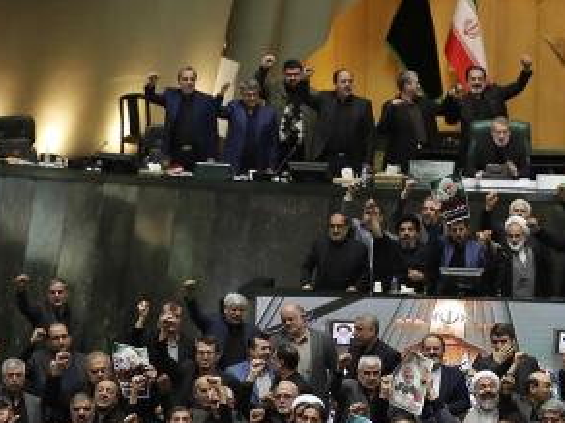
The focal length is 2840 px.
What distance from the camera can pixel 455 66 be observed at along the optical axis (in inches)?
1025

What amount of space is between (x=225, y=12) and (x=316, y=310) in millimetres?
8139

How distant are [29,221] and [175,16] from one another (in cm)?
568

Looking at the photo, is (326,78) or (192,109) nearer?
(192,109)

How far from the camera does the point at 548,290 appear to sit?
1955 centimetres

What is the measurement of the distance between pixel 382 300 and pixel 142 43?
8443 mm

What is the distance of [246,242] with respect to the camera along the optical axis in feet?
67.7

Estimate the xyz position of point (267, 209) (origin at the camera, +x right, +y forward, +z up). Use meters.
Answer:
(-0.10, 20.61, 0.01)

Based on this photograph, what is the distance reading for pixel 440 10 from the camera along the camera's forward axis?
96.3 feet

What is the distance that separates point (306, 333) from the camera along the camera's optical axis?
1811 centimetres

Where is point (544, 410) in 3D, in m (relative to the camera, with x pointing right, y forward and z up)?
(1.47, 15.84, -1.12)

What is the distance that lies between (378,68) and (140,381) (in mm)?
12981

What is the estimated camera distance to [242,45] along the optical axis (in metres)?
27.1

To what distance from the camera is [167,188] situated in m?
21.0

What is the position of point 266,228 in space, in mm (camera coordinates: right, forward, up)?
(-119, 20589, -126)

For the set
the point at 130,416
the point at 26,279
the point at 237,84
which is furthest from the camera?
the point at 237,84

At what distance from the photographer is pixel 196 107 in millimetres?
22683

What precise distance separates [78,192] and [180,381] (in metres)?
3.52

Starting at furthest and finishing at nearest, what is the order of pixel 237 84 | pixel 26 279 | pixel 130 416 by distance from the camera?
pixel 237 84, pixel 26 279, pixel 130 416

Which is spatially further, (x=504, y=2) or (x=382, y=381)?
(x=504, y=2)

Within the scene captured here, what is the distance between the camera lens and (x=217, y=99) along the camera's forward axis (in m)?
22.8

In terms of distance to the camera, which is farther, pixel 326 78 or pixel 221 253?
pixel 326 78

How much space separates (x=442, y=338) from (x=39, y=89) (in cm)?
994
